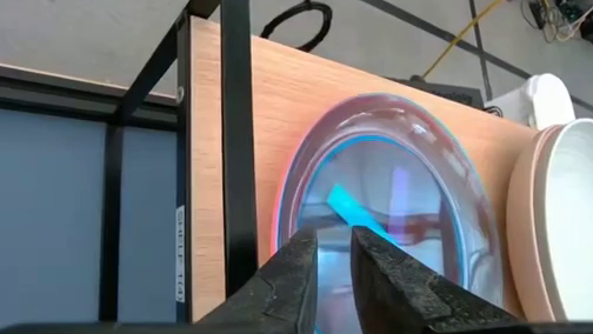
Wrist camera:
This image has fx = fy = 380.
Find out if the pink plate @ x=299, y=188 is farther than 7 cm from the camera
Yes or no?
Yes.
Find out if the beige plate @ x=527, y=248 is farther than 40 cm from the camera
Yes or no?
No.
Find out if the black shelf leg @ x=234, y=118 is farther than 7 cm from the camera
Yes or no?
Yes.
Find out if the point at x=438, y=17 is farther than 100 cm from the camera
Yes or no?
Yes.
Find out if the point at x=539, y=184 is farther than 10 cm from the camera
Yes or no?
Yes.
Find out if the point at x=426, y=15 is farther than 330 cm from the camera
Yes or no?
No.
